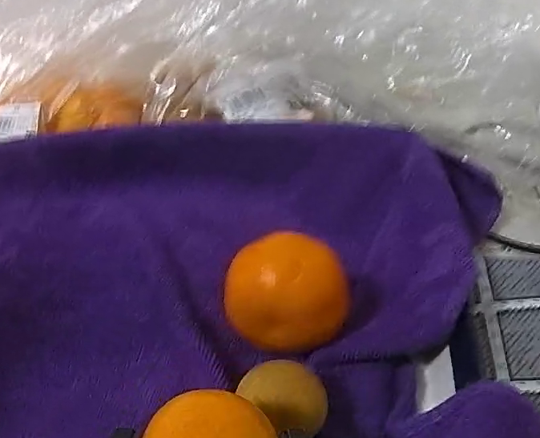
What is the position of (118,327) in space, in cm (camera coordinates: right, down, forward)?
(-5.9, 4.2, 18.3)

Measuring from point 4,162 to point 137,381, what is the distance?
0.18 metres

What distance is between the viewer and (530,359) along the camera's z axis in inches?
6.55

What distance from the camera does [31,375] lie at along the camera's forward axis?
165 millimetres

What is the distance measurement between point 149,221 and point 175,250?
29 millimetres

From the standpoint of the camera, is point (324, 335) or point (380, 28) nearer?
point (324, 335)

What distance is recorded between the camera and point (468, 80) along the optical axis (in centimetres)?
30.7

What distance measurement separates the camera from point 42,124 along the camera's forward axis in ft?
1.02

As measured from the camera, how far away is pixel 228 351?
0.17 metres

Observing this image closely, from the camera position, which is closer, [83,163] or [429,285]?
[429,285]

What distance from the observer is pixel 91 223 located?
0.24m

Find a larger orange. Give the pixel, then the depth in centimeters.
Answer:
(286,291), 15.3 centimeters

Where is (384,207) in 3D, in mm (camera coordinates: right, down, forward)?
(52, -6, 219)

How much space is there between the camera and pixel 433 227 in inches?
7.26

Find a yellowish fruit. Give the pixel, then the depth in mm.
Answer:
(284, 396), 132 mm

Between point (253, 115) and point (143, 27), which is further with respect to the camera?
point (143, 27)

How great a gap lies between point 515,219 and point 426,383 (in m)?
0.13

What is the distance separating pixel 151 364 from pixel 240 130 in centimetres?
13.0

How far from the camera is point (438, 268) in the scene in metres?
0.17
